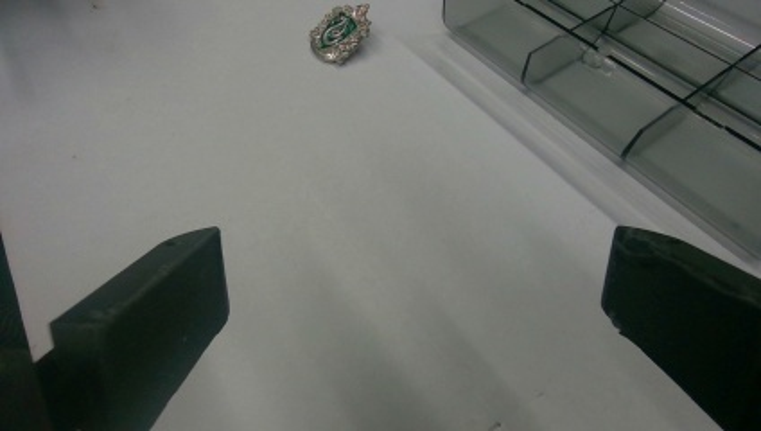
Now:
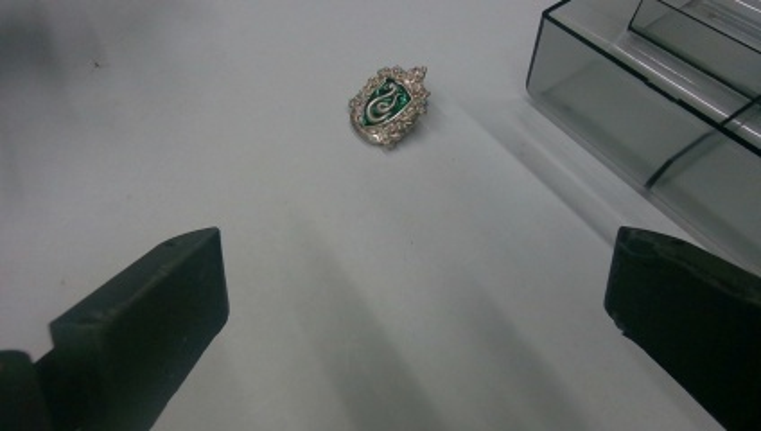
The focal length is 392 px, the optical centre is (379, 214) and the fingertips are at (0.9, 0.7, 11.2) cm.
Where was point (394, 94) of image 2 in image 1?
[344, 23]
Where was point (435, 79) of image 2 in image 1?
[377, 18]
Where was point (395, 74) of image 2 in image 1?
[345, 10]
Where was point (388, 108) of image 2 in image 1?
[339, 34]
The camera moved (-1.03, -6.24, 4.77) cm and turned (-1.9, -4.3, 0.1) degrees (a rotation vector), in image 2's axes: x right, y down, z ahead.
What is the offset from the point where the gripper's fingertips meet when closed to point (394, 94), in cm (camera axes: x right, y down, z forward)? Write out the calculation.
Match in image 1: (344, 23)
Lens distortion: small
With the camera's turn undone = (344, 23) rotated by (1.9, 4.3, -0.1) degrees = (373, 7)
Disparity in y = 7 - 94 = -87 px
Pixels from centre = 7 - 214 = -207 px
Depth = (focal length * move down - pixels from centre * move ahead) / disparity = (392 * (-6.24) - (-207) * 4.77) / (-87) = (-2446.08 - (-987.39)) / (-87) = -1458.69 / (-87) = 16.8 cm
Right of the camera = (x - centre x) * depth / focal length = (394 - 379) * 16.8 / 392 = 0.6 cm
Down from the camera = (y - centre y) * depth / focal length = (94 - 214) * 16.8 / 392 = -5.1 cm
From the fingertips = (right, down, depth) - fingertips = (0.6, -5.1, 16.8) - (0.9, 0.7, 11.2) = (-0.3, -5.8, 5.6) cm
If I closed now, would that point be between the fingertips? no
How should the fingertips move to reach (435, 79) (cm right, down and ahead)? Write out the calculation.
Match in image 1: (377, 18)
Lens distortion: small
With the camera's turn undone = (377, 18) rotated by (1.9, 4.3, -0.1) degrees = (406, 1)
Disparity in y = 1 - 79 = -78 px
Pixels from centre = 1 - 214 = -213 px
Depth = (focal length * move down - pixels from centre * move ahead) / disparity = (392 * (-6.24) - (-213) * 4.77) / (-78) = (-2446.08 - (-1016.01)) / (-78) = -1430.07 / (-78) = 18.3 cm
Right of the camera = (x - centre x) * depth / focal length = (435 - 379) * 18.3 / 392 = 2.6 cm
Down from the camera = (y - centre y) * depth / focal length = (79 - 214) * 18.3 / 392 = -6.3 cm
From the fingertips = (right, down, depth) - fingertips = (2.6, -6.3, 18.3) - (0.9, 0.7, 11.2) = (1.7, -7.0, 7.1) cm
If I closed now, would that point be between the fingertips? no
